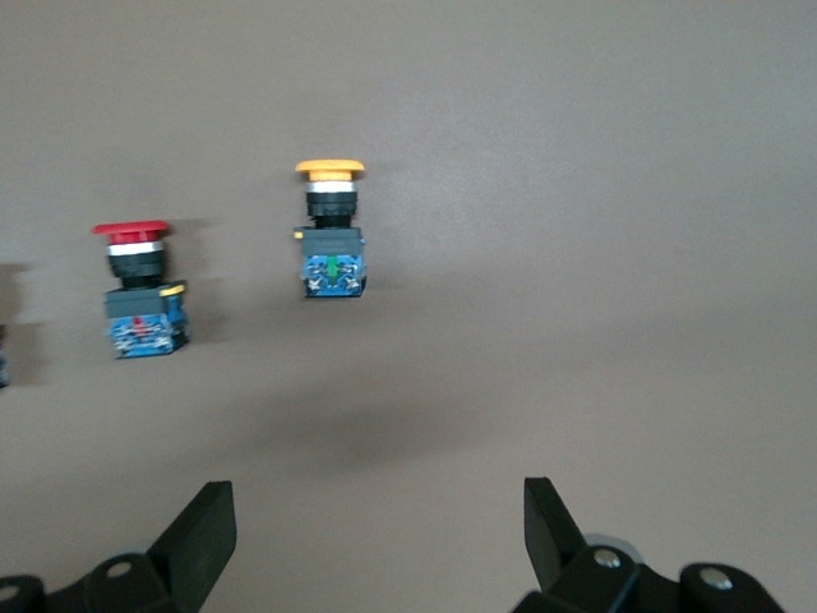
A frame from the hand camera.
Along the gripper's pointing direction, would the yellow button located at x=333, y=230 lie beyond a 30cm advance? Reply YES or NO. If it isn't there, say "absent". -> NO
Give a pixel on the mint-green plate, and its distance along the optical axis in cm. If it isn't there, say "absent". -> absent
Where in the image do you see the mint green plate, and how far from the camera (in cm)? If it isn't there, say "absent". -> absent
